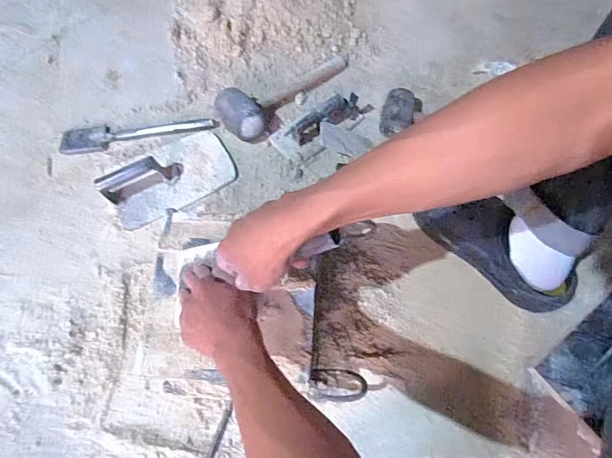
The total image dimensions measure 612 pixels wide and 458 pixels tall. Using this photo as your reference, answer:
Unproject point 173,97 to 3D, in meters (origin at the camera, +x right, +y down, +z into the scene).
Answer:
(-0.276, -0.274, 0.821)

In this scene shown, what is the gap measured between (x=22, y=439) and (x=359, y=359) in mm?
541

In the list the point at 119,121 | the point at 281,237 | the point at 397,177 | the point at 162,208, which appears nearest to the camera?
the point at 397,177

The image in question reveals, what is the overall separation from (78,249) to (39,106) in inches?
14.06

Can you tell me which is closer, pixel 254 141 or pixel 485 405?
pixel 485 405

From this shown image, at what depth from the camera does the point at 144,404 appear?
0.615 m

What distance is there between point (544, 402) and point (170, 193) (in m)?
0.671

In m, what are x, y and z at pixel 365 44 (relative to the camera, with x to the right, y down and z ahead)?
(0.130, -0.401, 0.857)

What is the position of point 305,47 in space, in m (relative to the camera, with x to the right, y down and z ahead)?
(-0.001, -0.388, 0.843)

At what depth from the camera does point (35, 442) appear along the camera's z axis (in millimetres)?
613

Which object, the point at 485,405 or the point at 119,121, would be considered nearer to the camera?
the point at 485,405

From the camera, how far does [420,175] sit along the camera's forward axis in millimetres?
282

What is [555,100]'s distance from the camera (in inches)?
9.44

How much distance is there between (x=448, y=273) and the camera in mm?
646

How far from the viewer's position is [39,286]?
2.297ft

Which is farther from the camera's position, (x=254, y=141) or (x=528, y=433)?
(x=254, y=141)

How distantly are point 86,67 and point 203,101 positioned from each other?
0.987ft

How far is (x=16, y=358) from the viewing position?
0.657 meters

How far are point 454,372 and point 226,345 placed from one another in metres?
0.369

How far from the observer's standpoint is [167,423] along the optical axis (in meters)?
0.603

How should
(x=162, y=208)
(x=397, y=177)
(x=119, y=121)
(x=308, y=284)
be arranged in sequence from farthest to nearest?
(x=119, y=121), (x=162, y=208), (x=308, y=284), (x=397, y=177)

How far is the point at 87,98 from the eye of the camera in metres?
0.843

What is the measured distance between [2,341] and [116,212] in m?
0.282
